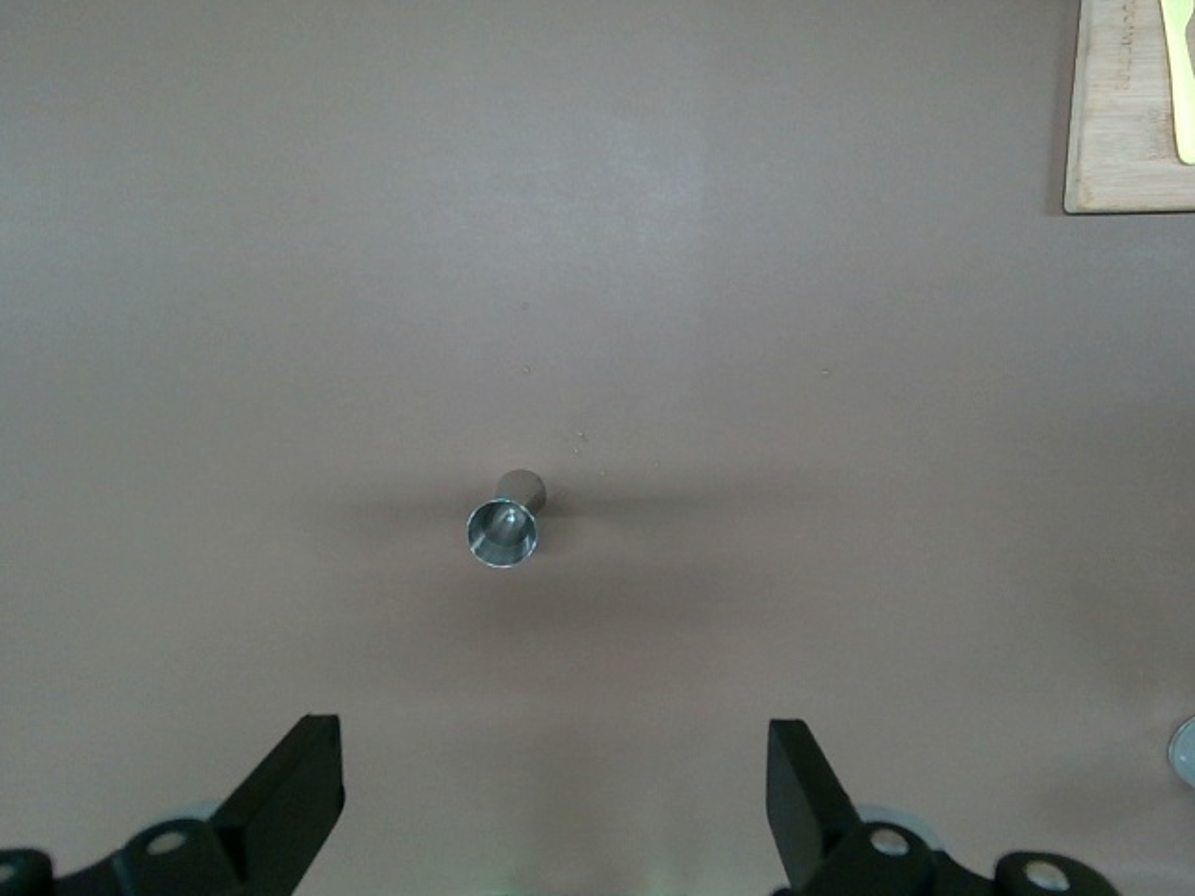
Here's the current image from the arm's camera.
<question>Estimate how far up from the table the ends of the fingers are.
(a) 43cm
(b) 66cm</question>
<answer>(a) 43cm</answer>
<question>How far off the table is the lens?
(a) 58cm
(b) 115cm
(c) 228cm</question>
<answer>(a) 58cm</answer>
